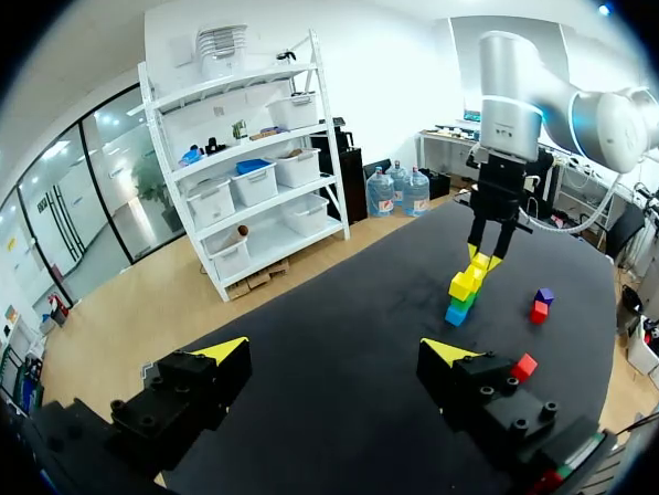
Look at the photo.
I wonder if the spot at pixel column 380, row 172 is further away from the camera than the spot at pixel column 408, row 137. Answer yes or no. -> No.
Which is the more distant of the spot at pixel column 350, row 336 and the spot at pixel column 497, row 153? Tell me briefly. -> Farther: the spot at pixel column 350, row 336
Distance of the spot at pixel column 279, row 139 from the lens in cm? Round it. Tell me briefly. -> 135 centimeters, roughly.
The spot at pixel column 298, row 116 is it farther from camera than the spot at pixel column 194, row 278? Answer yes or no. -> No.
